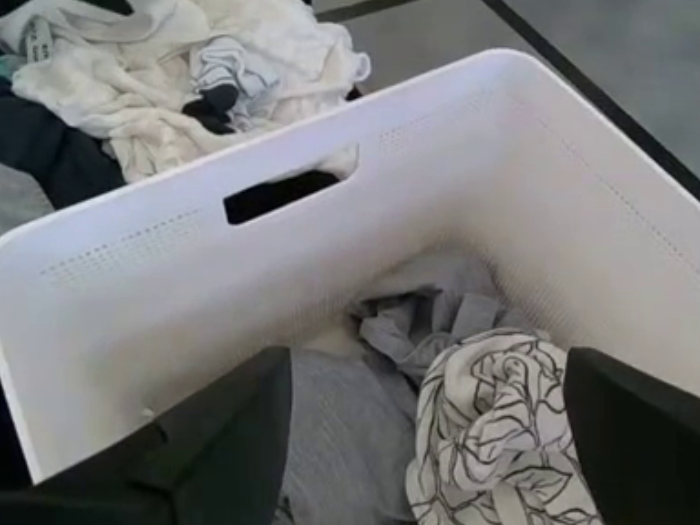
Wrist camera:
* **sensor-to-point [695, 135] distance:** 184.2 cm.
* **farther object (point [540, 236] | point [48, 13]):** Point [48, 13].
* **point [321, 101] depth:** 54.6 cm.
* **depth of point [679, 121]:** 187.5 cm.
* **point [327, 341] farther than point [66, 316] by:** 15.2 cm.
* **Euclidean point [66, 316]–point [695, 135]:** 202.6 cm.
